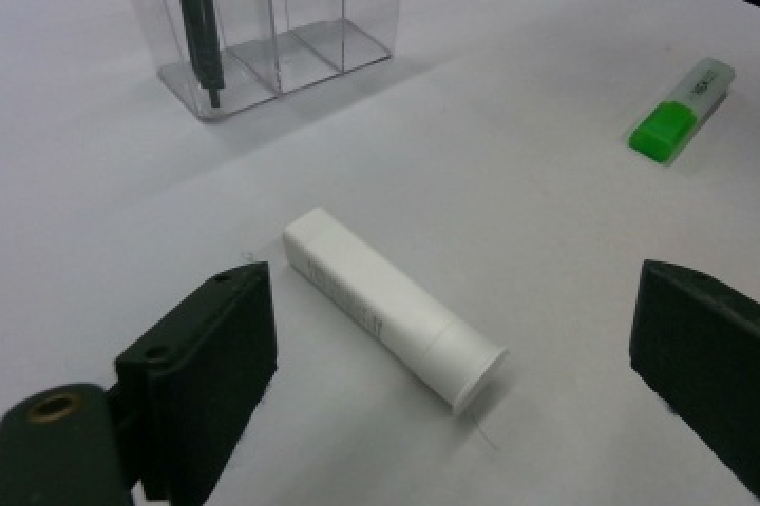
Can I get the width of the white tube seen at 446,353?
0.9 in
